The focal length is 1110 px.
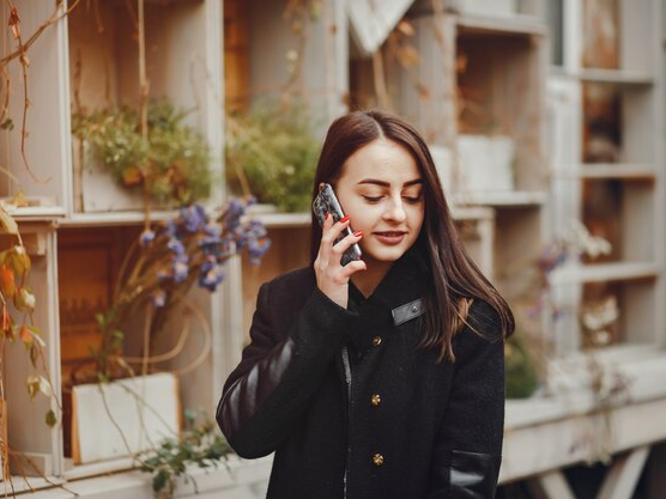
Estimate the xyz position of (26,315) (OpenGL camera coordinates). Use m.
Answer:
(-0.69, -0.15, -2.50)

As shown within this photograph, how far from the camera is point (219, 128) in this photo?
116 inches

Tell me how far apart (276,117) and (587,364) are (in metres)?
1.58

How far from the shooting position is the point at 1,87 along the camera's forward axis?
8.18ft

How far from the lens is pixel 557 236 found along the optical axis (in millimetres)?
4431

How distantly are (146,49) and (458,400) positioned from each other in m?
1.53

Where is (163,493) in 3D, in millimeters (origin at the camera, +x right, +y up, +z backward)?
(-398, -574, -2603)

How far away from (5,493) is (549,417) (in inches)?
78.7

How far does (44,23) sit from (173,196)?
1.89 feet

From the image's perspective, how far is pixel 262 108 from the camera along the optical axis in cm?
339

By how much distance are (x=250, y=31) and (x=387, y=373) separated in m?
1.85

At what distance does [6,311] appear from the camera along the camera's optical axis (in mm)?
2198

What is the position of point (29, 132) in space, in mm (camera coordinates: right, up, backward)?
(-683, 264, -2495)

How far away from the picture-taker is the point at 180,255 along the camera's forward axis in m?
2.65

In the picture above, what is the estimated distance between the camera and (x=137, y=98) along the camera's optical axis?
294cm

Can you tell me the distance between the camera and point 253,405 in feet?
6.35

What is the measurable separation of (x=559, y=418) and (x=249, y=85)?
1526 mm

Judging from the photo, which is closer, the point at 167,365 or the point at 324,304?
the point at 324,304

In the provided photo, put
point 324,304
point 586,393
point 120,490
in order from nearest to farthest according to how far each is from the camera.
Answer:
point 324,304, point 120,490, point 586,393

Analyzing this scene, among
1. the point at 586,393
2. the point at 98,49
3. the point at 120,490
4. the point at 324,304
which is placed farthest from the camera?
the point at 586,393

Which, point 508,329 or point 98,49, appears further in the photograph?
point 98,49

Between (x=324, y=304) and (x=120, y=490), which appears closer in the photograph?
(x=324, y=304)

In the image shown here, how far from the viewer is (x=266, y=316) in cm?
210
